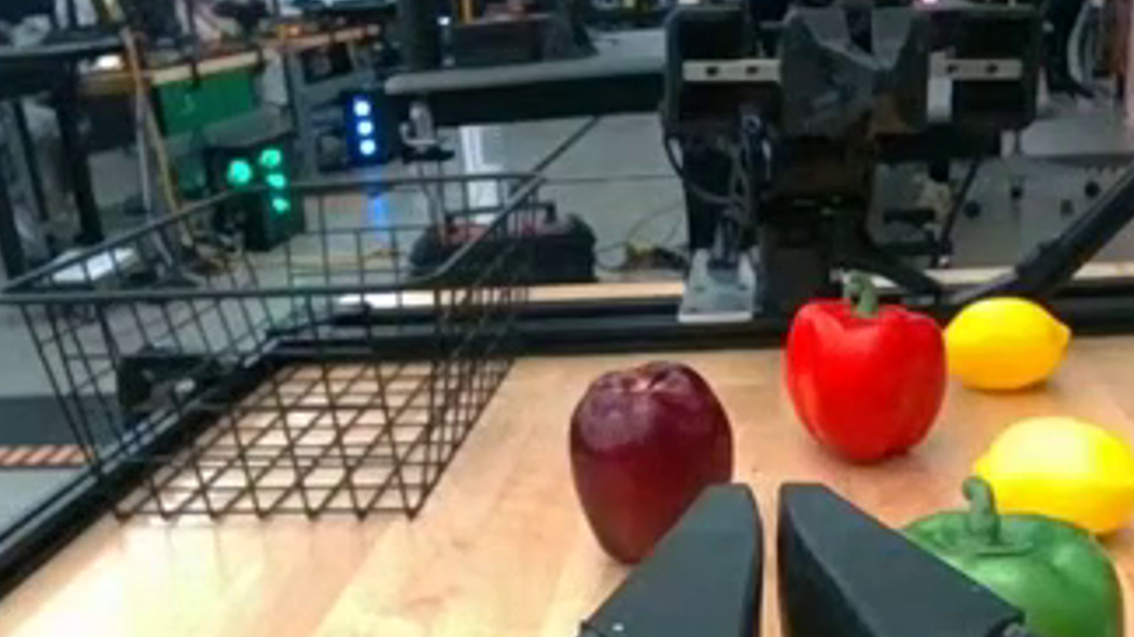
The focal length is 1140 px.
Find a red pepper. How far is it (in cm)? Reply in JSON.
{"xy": [869, 383], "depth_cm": 54.7}
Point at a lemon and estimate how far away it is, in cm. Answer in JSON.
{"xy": [1062, 470], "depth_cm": 47.2}
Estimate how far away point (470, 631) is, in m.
0.455
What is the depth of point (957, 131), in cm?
58.2
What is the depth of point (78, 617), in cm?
48.6
